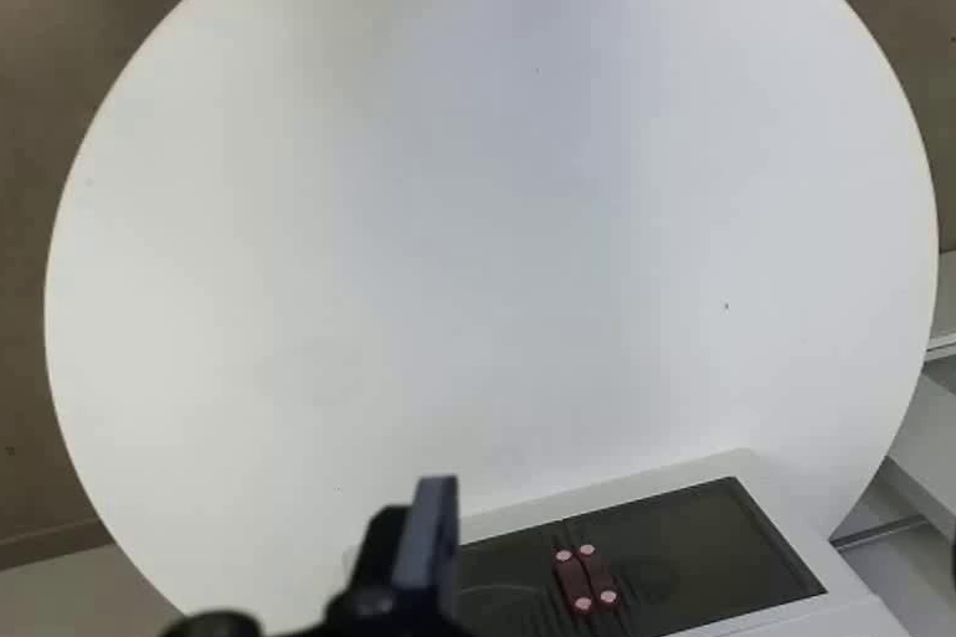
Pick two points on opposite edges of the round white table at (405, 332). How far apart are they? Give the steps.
Real size: about 90.7 cm
Opposite edges: (46, 332), (929, 332)
Size in pixels = 929 - 46 = 883 px
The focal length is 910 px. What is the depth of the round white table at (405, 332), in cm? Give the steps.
Depth = focal length * real size / size in pixels = 910 * 90.7 / 883 = 93.5 cm
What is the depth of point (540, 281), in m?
0.913
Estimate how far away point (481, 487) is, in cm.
101.3
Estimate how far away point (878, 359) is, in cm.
102.2
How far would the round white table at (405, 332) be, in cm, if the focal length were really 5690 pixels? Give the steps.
Depth = focal length * real size / size in pixels = 5690 * 90.7 / 883 = 584.5 cm
